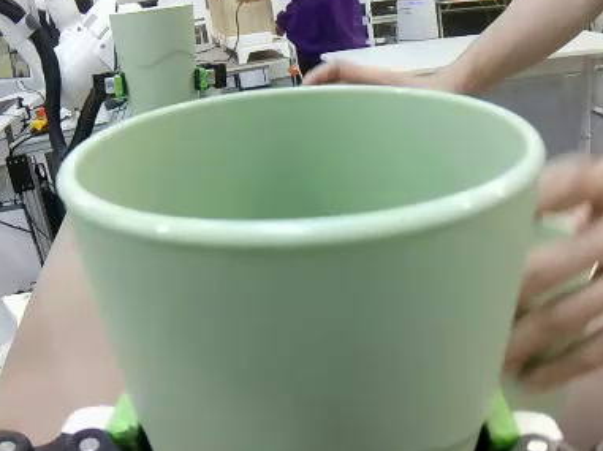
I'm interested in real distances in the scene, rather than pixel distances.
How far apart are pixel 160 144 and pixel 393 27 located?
5.673m

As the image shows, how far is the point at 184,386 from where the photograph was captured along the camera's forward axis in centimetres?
7.9

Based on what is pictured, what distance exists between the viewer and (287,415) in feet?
0.251

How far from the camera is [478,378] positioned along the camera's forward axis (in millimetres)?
88

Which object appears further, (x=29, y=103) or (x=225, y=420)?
(x=29, y=103)

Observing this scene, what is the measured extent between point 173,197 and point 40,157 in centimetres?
267.5

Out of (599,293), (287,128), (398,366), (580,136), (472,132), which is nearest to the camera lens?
(398,366)

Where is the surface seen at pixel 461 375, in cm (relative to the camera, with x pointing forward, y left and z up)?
(8.3, -2.4, -2.3)

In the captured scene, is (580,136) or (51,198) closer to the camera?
(580,136)

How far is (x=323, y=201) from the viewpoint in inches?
5.14

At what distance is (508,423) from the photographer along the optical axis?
0.358ft

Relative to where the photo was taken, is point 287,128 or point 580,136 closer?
point 287,128

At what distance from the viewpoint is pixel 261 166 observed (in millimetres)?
128

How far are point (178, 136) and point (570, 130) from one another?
111.75 inches

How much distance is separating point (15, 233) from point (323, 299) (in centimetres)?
281.9

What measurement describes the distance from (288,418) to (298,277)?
24 mm

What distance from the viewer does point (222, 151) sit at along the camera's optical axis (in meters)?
0.123

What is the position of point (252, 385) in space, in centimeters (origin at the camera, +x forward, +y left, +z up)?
(7.4, 0.6, -2.2)

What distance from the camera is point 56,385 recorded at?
494mm

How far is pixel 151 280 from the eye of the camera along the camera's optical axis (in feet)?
0.228

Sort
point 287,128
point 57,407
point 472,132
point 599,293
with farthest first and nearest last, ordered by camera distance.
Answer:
point 57,407 > point 599,293 > point 287,128 > point 472,132

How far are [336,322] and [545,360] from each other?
213mm

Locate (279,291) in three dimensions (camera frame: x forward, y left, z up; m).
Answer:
(0.066, 0.003, -0.008)
